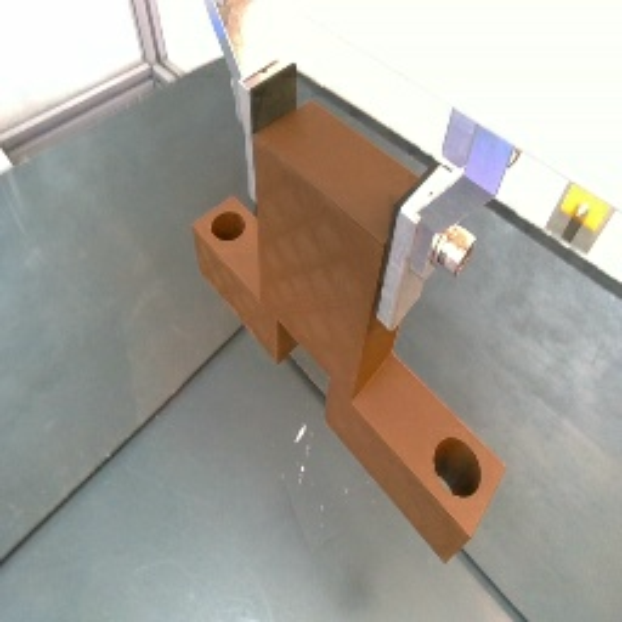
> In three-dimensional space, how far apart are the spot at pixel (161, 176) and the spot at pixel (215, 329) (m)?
I'd say 0.132 m.
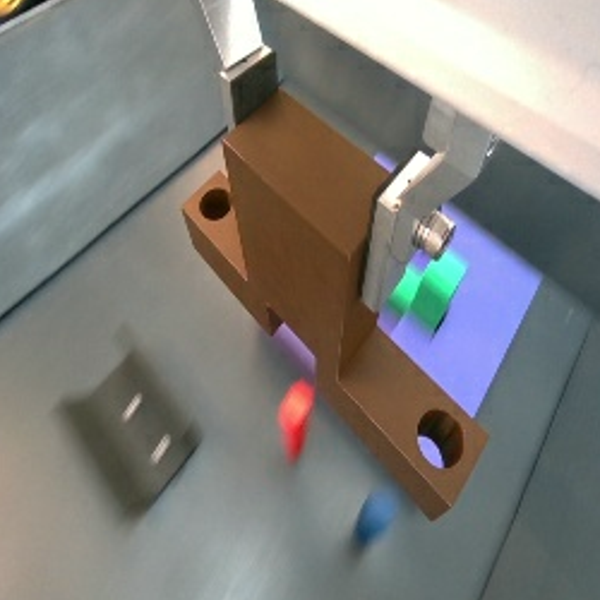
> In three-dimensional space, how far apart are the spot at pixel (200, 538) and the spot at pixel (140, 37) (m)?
I'd say 0.495 m.
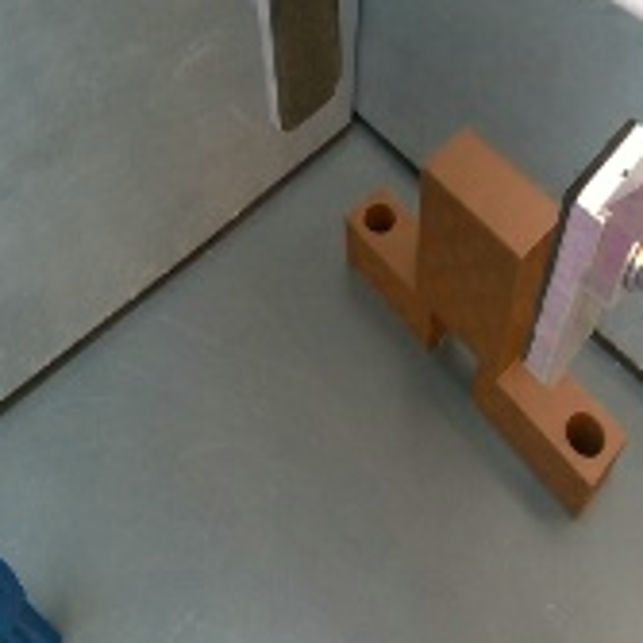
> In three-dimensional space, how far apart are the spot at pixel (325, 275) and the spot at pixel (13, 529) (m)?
I'd say 0.198 m.
